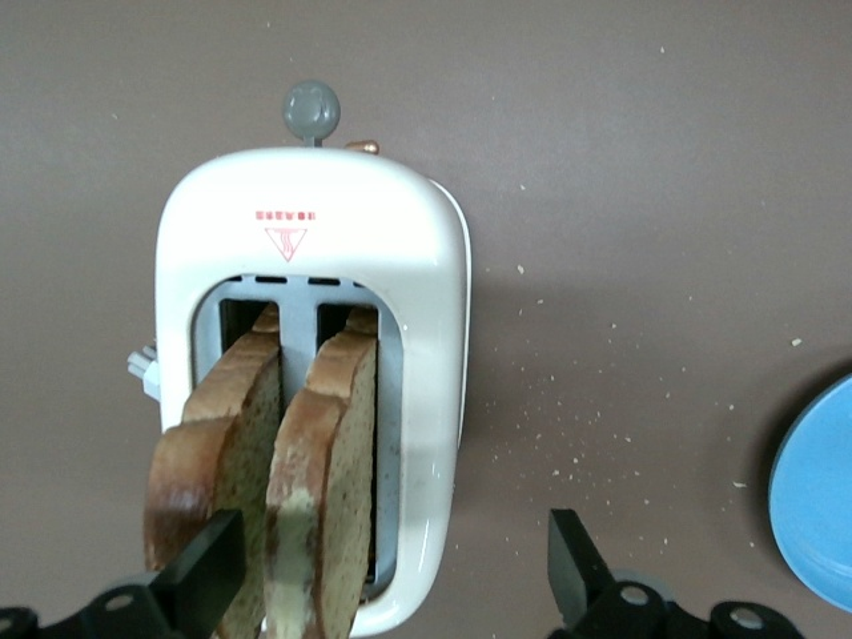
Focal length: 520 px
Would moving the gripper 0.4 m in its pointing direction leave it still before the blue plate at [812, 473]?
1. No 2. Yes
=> 1
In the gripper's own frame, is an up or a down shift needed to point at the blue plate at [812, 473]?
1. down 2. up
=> 1
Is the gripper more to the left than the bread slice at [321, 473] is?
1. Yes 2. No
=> 2
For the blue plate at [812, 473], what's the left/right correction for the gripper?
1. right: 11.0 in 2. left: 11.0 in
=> 1
